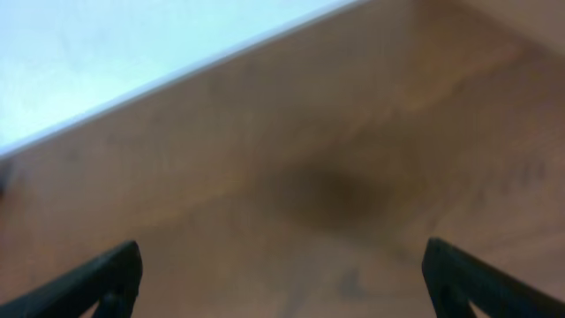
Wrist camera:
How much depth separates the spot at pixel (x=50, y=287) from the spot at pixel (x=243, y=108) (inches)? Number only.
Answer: 18.6
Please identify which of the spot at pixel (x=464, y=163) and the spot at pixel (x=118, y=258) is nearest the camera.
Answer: spot at pixel (x=118, y=258)
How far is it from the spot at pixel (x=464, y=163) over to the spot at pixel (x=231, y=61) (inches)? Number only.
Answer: 19.0
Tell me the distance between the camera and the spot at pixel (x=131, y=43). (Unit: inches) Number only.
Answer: 22.0
